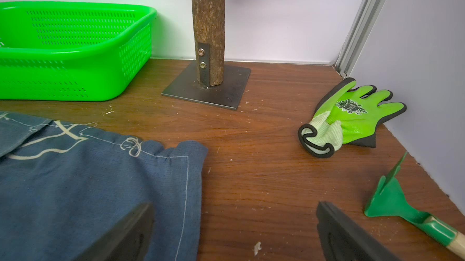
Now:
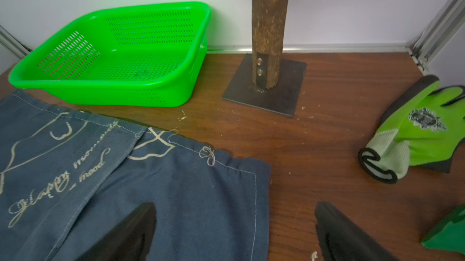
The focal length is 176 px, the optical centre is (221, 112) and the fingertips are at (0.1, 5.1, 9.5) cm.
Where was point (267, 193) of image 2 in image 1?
[200, 175]
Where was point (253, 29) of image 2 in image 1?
[193, 16]
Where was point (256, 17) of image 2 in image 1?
[195, 2]
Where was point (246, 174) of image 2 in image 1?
[178, 160]
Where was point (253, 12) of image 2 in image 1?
out of view
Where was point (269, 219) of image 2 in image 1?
[201, 209]
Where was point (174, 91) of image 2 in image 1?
[100, 77]
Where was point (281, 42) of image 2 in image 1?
[222, 33]
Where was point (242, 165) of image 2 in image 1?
[174, 151]
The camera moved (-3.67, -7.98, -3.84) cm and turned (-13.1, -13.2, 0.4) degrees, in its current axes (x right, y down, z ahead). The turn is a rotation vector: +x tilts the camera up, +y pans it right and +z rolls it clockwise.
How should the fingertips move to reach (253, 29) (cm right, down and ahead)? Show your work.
Same point in image 1: (193, 16)
Lens distortion: small
Without the rotation = (193, 16) rotated by (13.1, 13.2, -0.4) degrees = (232, -43)
Shift in y = -43 - 29 = -72 px
Pixels from centre = -43 - 112 = -155 px
Depth = (focal length * move down - pixels from centre * move ahead) / shift = (176 * (-7.98) - (-155) * (-3.84)) / (-72) = (-1404.48 - 595.2) / (-72) = -1999.68 / (-72) = 27.8 cm
Right of the camera ≈ 5.0 cm
Down from the camera ≈ -12.2 cm
Offset = (right, down, depth) - fingertips = (5.0, -12.2, 27.8) - (0.1, 5.1, 9.5) = (4.9, -17.3, 18.3) cm
Is that point where the fingertips would close? no
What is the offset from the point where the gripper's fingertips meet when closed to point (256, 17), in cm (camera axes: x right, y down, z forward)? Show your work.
Same point in image 1: (195, 2)
Lens distortion: small
Without the rotation = (195, 2) rotated by (13.1, 13.2, -0.4) degrees = (234, -63)
Shift in y = -63 - 17 = -80 px
Pixels from centre = -63 - 112 = -175 px
Depth = (focal length * move down - pixels from centre * move ahead) / shift = (176 * (-7.98) - (-175) * (-3.84)) / (-80) = (-1404.48 - 672) / (-80) = -2076.48 / (-80) = 26.0 cm
Right of the camera ≈ 5.1 cm
Down from the camera ≈ -13.1 cm
Offset = (right, down, depth) - fingertips = (5.1, -13.1, 26.0) - (0.1, 5.1, 9.5) = (5.0, -18.2, 16.5) cm
Is that point where the fingertips would close? no
